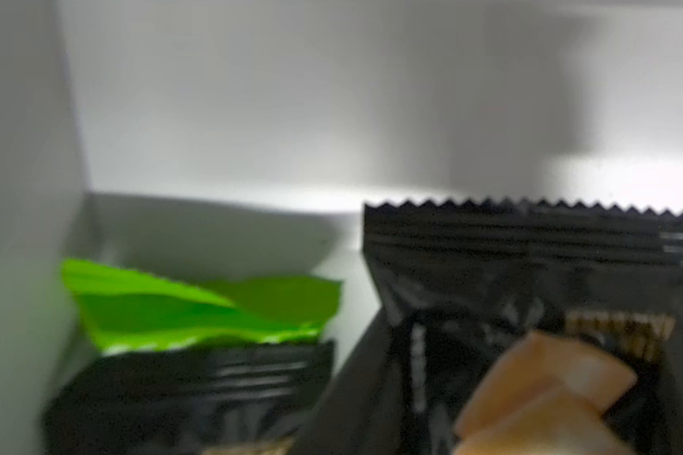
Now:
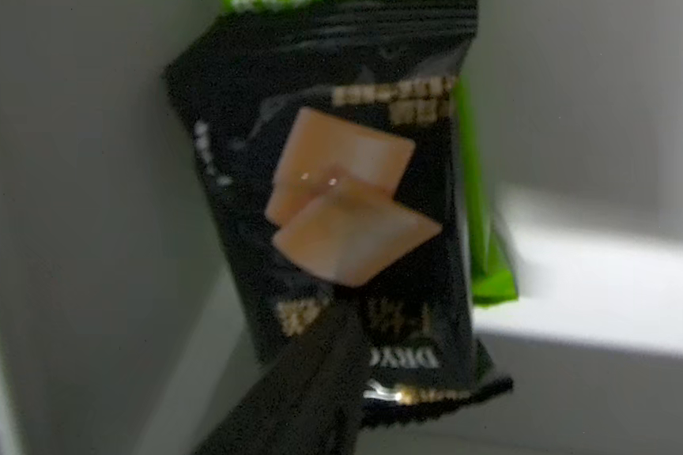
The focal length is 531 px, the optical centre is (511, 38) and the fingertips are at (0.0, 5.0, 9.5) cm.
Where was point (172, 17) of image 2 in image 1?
[51, 370]
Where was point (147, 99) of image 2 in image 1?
[26, 452]
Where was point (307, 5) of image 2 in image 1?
[182, 355]
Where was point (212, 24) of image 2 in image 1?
[90, 364]
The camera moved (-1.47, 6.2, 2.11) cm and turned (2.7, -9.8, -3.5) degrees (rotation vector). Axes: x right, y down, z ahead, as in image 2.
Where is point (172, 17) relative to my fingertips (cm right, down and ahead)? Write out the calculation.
Same point in image 1: (51, 370)
Lens distortion: small
Without the rotation = (51, 370) rotated by (-2.7, 9.8, 3.5) degrees = (164, 338)
Shift in y = 338 - 17 = 321 px
Pixels from centre = 338 - 38 = 300 px
Depth = (focal length * move down - pixels from centre * move ahead) / shift = (531 * 6.2 - 300 * 2.11) / 321 = (3292.2 - 633) / 321 = 2659.2 / 321 = 8.3 cm
Right of the camera = (x - centre x) * depth / focal length = (172 - 511) * 8.3 / 531 = -5.3 cm
Down from the camera = (y - centre y) * depth / focal length = (17 - 38) * 8.3 / 531 = -0.3 cm
From the fingertips = (right, down, depth) - fingertips = (-5.3, -0.3, 8.3) - (0.0, 5.0, 9.5) = (-5.3, -5.3, -1.2) cm
Is that point where the fingertips would close? no
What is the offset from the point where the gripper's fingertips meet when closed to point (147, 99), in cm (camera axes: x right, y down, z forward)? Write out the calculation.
Same point in image 1: (26, 452)
Lens distortion: small, but non-square pixels can throw off triangulation
Depth by eye ~ 8.6 cm
Right of the camera = (x - centre x) * depth / focal length = (147 - 511) * 8.6 / 531 = -5.9 cm
Down from the camera = (y - centre y) * depth / focal length = (99 - 38) * 8.6 / 531 = 1.0 cm
From the fingertips = (right, down, depth) - fingertips = (-5.9, 1.0, 8.6) - (0.0, 5.0, 9.5) = (-5.9, -4.0, -0.9) cm
Is that point where the fingertips would close? no
